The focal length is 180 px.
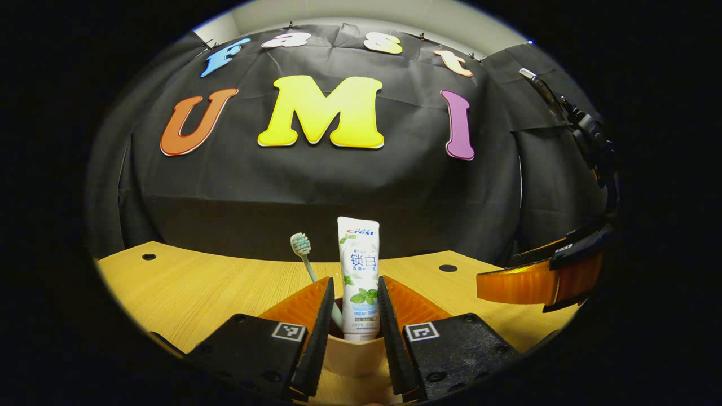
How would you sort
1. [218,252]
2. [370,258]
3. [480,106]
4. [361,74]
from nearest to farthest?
[370,258] → [218,252] → [361,74] → [480,106]

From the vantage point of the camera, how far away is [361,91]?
44.5cm

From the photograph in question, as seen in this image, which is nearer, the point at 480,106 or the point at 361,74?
the point at 361,74

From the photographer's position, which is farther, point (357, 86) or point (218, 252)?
point (357, 86)

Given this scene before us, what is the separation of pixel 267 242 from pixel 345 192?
259mm

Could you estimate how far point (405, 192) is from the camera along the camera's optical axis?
0.50m

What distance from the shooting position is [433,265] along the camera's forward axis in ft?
1.54

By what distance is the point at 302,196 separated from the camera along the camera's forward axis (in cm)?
44.2

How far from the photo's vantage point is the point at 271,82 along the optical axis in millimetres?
401

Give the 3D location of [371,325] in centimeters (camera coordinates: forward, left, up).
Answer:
(11.5, -0.9, -10.5)

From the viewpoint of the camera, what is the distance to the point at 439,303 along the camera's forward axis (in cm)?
25.8

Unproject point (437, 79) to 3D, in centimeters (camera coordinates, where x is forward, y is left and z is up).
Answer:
(48.6, -30.5, 57.6)

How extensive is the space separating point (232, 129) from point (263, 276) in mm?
459

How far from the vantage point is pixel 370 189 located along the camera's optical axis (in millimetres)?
477

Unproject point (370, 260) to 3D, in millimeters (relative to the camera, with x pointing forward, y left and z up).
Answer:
(141, -9, -48)

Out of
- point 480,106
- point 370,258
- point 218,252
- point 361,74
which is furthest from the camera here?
point 480,106

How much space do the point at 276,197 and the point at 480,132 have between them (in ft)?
2.47

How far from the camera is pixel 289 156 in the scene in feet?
1.42

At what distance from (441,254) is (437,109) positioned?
0.57 metres

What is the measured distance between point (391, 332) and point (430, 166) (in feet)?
1.73

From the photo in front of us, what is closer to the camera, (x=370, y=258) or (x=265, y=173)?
(x=370, y=258)

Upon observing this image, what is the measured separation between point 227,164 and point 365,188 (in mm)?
397

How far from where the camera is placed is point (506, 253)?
65.5 cm
